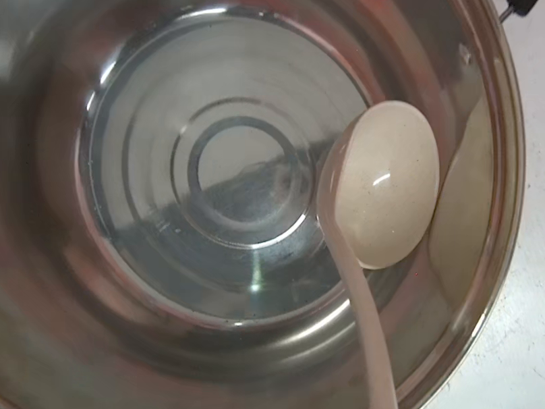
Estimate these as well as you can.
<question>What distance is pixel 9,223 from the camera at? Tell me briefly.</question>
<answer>253 millimetres from the camera.</answer>
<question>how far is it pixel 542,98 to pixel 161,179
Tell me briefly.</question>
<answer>Around 262 millimetres, point to point.</answer>
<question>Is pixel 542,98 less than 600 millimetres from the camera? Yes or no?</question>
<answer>Yes.</answer>
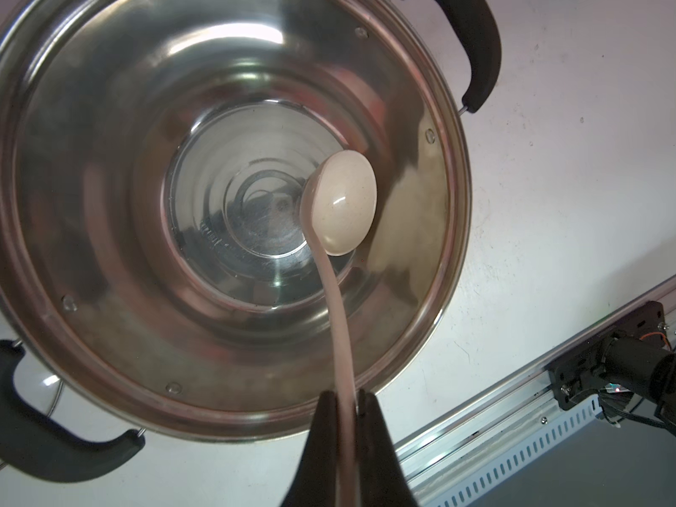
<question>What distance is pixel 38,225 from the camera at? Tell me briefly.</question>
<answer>161 millimetres from the camera.</answer>
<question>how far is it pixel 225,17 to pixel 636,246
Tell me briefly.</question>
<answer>Around 534 millimetres, point to point.</answer>
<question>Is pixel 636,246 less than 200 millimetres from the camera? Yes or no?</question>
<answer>No.</answer>
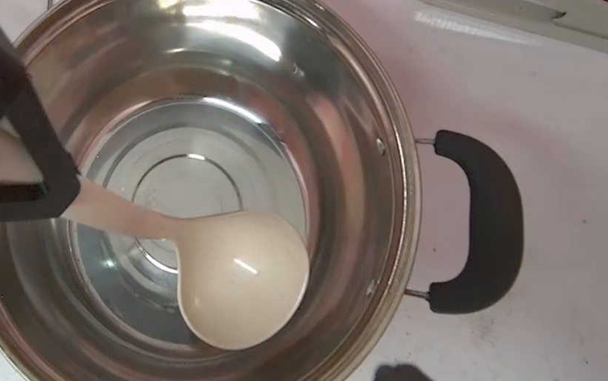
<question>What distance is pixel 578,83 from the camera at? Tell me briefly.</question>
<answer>462 millimetres from the camera.</answer>
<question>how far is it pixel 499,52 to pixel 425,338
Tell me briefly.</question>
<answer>Around 223 millimetres, point to point.</answer>
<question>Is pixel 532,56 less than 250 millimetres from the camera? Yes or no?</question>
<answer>No.</answer>
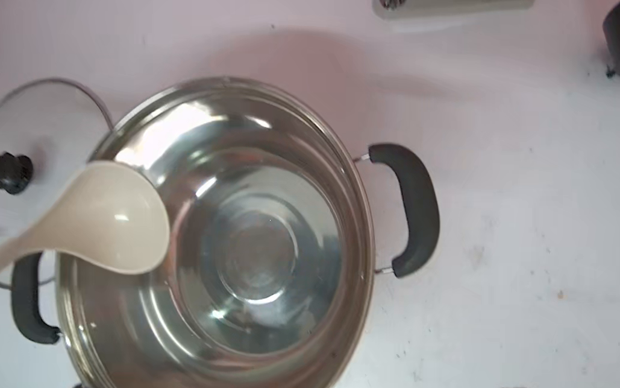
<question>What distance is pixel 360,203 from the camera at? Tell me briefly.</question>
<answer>293 millimetres from the camera.</answer>
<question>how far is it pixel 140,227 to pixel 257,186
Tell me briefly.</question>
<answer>Around 148 millimetres, point to point.</answer>
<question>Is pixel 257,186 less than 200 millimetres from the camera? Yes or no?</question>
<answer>No.</answer>
